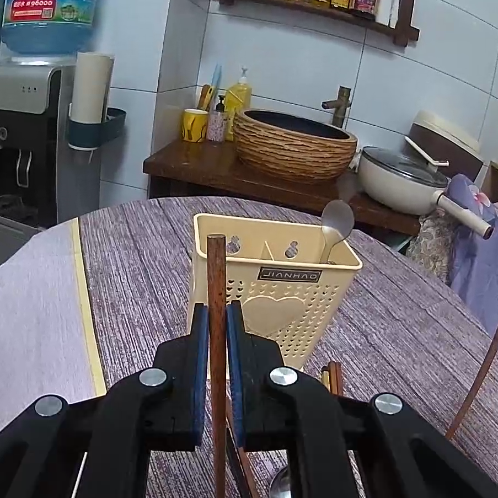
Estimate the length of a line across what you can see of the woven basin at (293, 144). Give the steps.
Actual size ≈ 34.7 cm
Edges: (233, 135), (351, 162)
Apparent size = √((351 - 233)² + (162 - 135)²) = 121 px
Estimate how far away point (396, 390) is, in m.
0.327
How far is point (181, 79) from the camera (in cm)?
103.6
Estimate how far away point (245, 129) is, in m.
0.904
